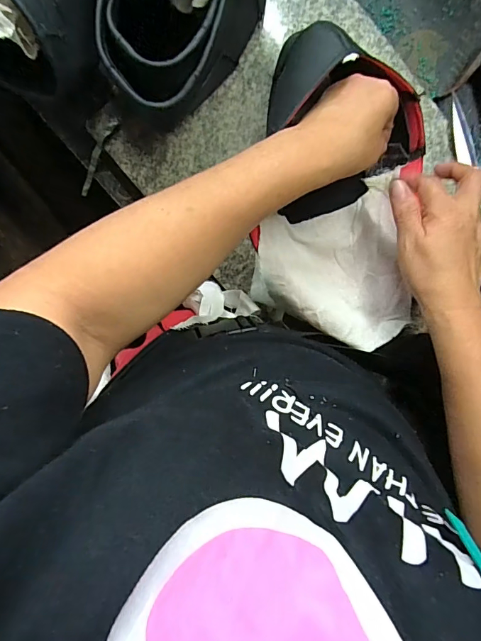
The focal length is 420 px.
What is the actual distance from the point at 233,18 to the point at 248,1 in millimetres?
31

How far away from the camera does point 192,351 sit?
33.4cm

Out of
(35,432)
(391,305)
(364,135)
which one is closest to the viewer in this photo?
(35,432)

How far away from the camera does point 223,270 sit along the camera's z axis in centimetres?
42.5

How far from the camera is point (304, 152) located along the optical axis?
0.968ft

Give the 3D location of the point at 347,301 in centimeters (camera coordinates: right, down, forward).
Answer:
(10.4, -1.8, 40.1)

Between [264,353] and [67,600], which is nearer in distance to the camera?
[67,600]

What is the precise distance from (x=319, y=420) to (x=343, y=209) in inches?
8.82

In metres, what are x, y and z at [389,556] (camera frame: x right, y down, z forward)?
(0.069, 0.110, 0.194)

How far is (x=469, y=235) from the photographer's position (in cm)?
33.7

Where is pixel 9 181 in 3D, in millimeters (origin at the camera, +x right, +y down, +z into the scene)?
(-380, -228, 684)

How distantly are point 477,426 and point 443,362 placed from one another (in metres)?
0.05

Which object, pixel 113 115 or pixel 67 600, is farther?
pixel 113 115

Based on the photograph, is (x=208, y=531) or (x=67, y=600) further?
(x=208, y=531)

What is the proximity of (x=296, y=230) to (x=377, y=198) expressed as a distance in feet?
0.28

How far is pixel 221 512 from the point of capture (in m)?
0.17

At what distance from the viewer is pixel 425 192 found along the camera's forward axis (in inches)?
14.05

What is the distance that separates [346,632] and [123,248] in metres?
0.22

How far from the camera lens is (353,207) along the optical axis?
0.40 meters

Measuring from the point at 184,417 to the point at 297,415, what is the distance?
0.280 ft

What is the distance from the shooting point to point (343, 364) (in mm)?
342

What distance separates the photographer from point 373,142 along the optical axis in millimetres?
323

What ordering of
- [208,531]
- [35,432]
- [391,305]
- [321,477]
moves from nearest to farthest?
[208,531] → [35,432] → [321,477] → [391,305]
